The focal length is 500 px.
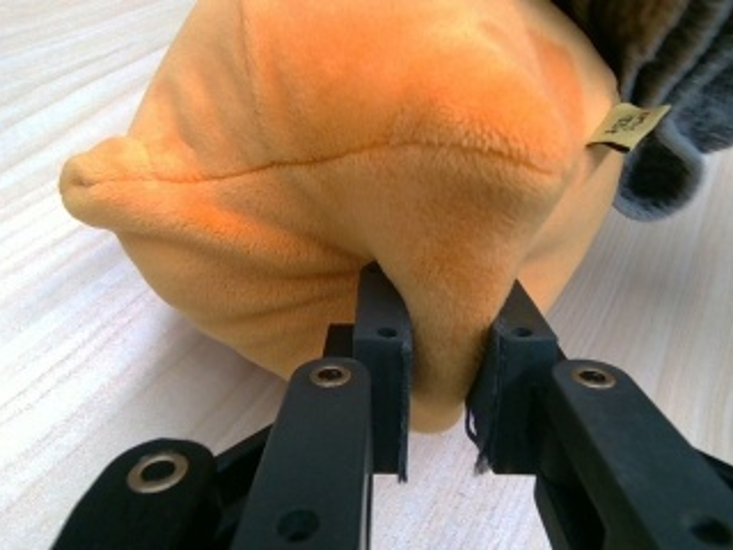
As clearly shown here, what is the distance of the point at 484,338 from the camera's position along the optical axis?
0.09 m

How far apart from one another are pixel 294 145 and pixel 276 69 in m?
0.01

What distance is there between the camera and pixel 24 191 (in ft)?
0.57

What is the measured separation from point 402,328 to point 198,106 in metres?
0.06

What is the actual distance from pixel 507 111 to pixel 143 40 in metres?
0.22

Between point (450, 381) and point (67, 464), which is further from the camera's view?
point (67, 464)

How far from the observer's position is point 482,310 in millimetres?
83

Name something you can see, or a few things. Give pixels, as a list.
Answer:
- small tan tag [628, 124]

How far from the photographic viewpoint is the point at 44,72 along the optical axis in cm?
20.9

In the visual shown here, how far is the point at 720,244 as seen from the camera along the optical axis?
257 mm

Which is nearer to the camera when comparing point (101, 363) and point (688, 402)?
point (101, 363)

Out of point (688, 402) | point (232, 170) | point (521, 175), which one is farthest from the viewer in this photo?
point (688, 402)

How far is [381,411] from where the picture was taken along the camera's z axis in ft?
0.26

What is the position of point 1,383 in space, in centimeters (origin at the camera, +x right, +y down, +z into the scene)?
(-10.0, 3.0, 14.0)

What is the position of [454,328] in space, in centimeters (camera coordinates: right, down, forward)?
(1.5, 0.9, 8.4)

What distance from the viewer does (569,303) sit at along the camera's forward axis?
20.7 cm

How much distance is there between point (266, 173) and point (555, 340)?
64mm

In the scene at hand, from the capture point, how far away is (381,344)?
7.6cm
